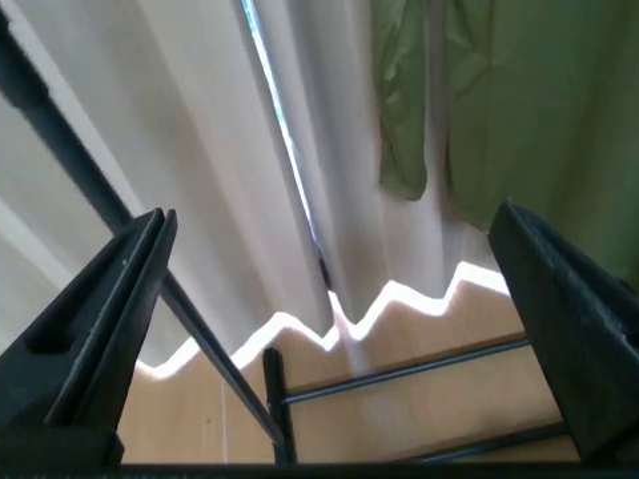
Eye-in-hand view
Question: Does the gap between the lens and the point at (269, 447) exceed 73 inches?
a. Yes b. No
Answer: b.

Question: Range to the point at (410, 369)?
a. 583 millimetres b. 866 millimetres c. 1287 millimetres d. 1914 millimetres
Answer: b.

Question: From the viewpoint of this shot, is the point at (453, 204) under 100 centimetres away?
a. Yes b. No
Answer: a.

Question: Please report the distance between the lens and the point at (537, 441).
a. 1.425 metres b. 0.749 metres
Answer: b.

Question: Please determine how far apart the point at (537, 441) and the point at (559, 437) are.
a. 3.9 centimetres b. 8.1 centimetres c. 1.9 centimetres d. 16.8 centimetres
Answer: a.

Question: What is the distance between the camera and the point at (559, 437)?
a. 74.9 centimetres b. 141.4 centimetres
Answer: a.

